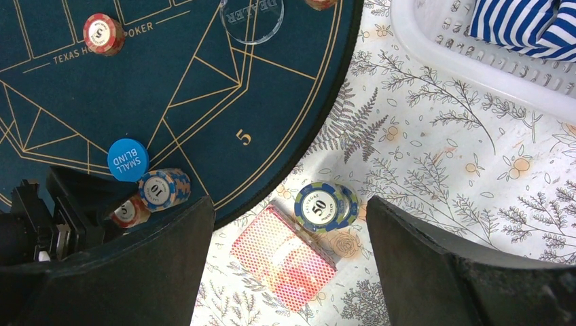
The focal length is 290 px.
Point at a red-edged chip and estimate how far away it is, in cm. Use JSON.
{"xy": [102, 30], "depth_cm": 30.6}
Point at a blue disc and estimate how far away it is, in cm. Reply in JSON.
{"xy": [128, 159], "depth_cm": 32.4}
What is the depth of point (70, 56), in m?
0.333
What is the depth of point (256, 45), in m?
0.293
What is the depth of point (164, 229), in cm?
9.7
